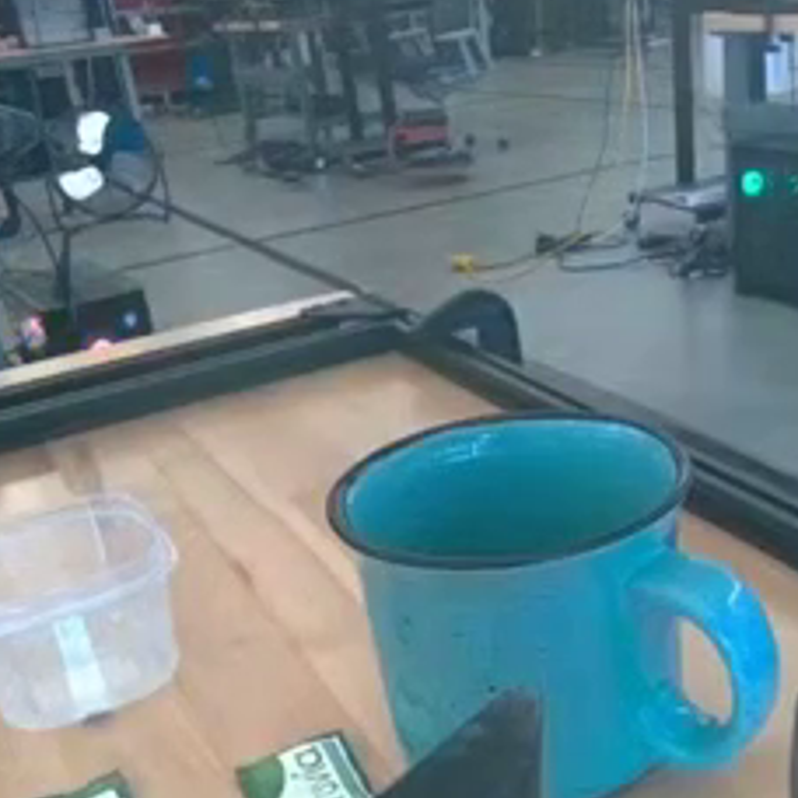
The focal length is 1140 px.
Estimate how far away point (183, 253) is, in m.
4.337
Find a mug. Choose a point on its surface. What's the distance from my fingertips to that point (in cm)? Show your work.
Where the fingertips would meet: at (669, 764), depth ≈ 10.9 cm
Mug: at (495, 645), depth ≈ 32.9 cm
Ahead = object depth - fingertip depth = 32.9 - 10.9 = 22.0 cm
Right of the fingertips ≈ -2.9 cm
Down from the fingertips ≈ 0.3 cm
Straight-line distance = √(ahead² + right² + down²) = √(22.0² + (-2.9)² + 0.3²) = 22.2 cm
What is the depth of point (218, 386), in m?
0.767
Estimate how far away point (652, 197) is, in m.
4.198
